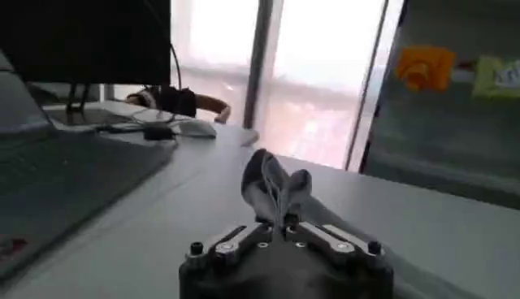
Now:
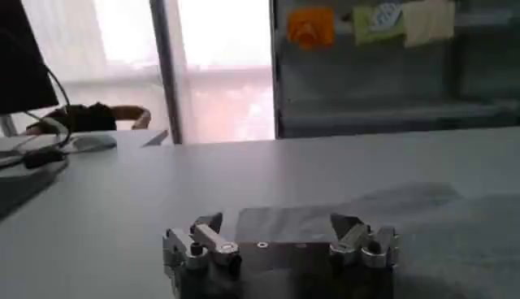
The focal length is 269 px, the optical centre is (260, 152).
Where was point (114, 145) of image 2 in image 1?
[213, 136]
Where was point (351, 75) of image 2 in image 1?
[446, 125]
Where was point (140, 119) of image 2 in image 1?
[222, 113]
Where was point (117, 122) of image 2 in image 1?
[197, 109]
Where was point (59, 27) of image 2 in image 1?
[175, 15]
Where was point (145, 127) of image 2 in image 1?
[224, 121]
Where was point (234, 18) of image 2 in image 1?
[335, 39]
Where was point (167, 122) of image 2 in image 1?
[241, 121]
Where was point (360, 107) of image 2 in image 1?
[452, 162]
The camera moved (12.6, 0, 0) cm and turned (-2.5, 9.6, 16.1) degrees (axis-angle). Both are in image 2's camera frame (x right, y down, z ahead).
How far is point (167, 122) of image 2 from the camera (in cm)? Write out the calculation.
Same point in image 1: (241, 121)
Lens distortion: small
With the camera's turn undone = (241, 121) rotated by (2.5, -9.6, -16.1) degrees = (185, 121)
Shift in x = 185 − 167 = 18 px
Pixels from centre = 185 − 260 = -75 px
Depth = (focal length × move right − pixels from centre × move ahead) ÷ shift = (269 × 12.6 − (-75) × 0) ÷ 18 = (3389.4 − 0) ÷ 18 = 3389.4 ÷ 18 = 188.3 cm
